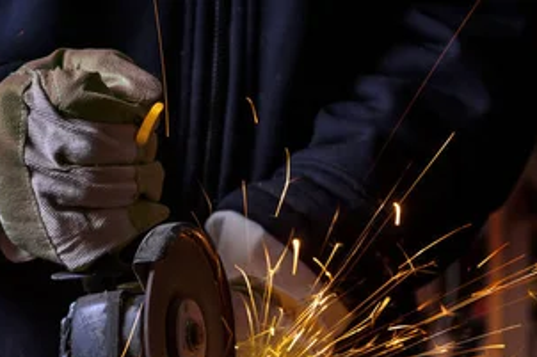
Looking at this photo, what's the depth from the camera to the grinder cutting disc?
103.0 centimetres, roughly.
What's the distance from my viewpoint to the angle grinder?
Approximately 98.8 centimetres.
